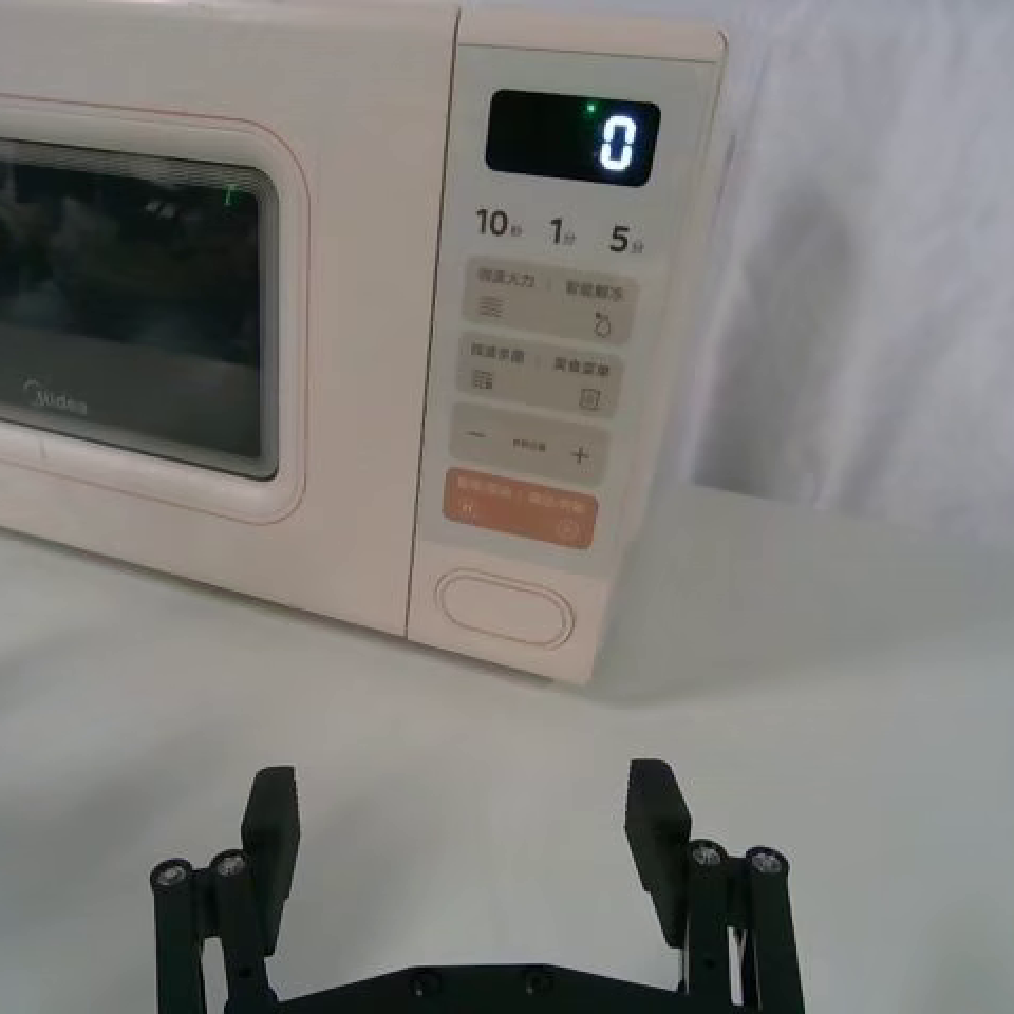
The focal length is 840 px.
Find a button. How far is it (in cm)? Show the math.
Pixel: (497, 607)
Endpoints: (438, 593), (572, 624)
Apparent size = √((572 − 438)² + (624 − 593)²) = 138 px
Actual size ≈ 5.6 cm
Depth = focal length × actual size / apparent size = 840 × 5.6 / 138 = 34.1 cm
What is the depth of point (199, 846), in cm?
27.9
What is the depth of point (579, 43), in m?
0.245
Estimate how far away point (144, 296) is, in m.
0.340
